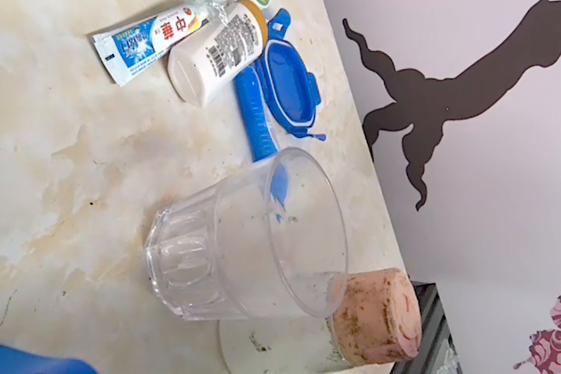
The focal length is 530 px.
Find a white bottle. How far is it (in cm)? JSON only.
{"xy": [210, 58], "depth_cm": 35.1}
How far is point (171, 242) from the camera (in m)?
0.289
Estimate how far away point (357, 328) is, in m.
0.288
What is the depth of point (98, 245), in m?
0.273
